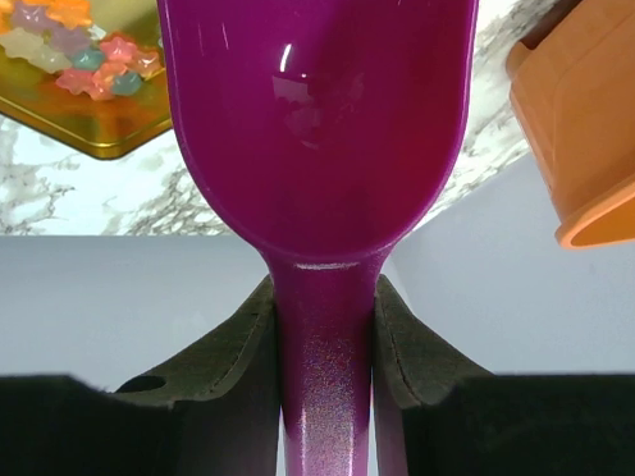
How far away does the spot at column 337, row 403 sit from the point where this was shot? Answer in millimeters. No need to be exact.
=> about 116mm
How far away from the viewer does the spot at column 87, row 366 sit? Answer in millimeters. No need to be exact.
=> about 510mm
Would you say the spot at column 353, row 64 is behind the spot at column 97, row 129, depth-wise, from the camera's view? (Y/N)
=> N
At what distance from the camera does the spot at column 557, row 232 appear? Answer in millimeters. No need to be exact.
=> about 379mm
